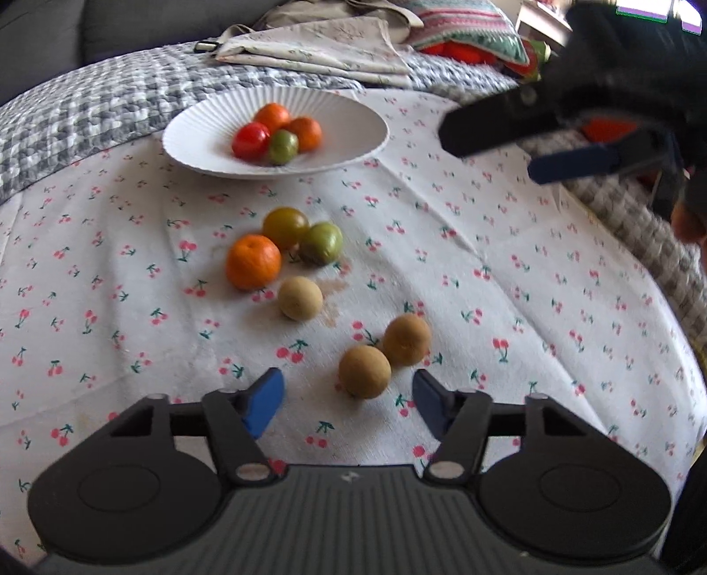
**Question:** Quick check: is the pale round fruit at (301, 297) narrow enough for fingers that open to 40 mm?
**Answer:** yep

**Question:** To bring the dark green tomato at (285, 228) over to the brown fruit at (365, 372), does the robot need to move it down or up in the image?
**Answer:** down

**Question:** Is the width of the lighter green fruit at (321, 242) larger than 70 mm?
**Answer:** nope

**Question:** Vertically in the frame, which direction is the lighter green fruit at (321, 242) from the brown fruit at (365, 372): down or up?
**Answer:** up

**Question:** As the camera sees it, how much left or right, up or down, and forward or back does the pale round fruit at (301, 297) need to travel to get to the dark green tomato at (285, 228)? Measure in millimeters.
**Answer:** left by 16; up by 47; forward by 36

